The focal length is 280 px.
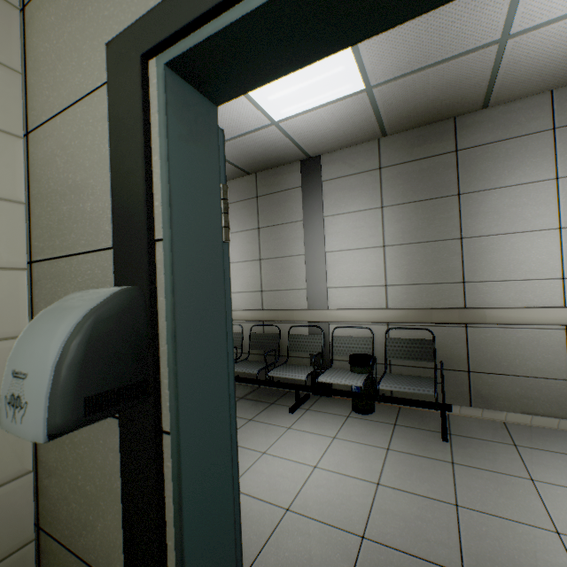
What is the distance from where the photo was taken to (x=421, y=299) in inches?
131

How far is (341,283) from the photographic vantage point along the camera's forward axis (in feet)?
12.4

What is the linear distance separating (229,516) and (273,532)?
3.99 ft

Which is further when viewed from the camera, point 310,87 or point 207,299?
point 310,87

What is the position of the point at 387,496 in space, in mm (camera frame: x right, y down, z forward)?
(728, 1489, 1981)

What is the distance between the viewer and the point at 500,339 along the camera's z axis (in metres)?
2.97

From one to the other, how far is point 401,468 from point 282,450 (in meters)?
1.02

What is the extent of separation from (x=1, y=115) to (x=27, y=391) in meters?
1.07

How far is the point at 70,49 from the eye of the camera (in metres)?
0.93

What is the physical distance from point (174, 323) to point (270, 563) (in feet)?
5.43

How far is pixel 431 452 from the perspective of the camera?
8.12 feet

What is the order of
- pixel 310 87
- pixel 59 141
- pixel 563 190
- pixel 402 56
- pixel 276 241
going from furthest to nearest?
pixel 276 241
pixel 563 190
pixel 310 87
pixel 402 56
pixel 59 141

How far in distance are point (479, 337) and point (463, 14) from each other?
9.23ft

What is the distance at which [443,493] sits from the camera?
198 cm

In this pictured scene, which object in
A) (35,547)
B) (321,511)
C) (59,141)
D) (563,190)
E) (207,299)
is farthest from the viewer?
(563,190)

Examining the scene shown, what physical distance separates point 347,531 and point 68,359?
1.95 m

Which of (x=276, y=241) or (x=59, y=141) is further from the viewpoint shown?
(x=276, y=241)

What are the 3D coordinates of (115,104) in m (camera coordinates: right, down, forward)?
(-0.46, -0.49, 0.78)

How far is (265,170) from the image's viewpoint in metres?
4.33

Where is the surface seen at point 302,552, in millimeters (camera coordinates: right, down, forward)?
(107, 1511, 1593)

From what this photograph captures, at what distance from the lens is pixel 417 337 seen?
3.34 m

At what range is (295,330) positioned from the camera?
13.4ft

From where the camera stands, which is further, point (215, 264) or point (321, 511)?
point (321, 511)
